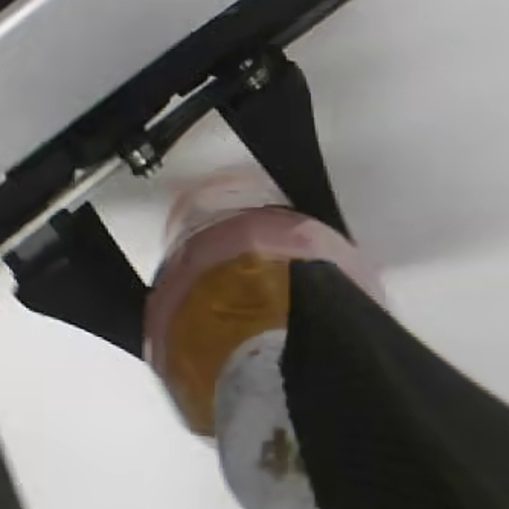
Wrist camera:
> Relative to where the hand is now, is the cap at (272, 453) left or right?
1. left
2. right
2
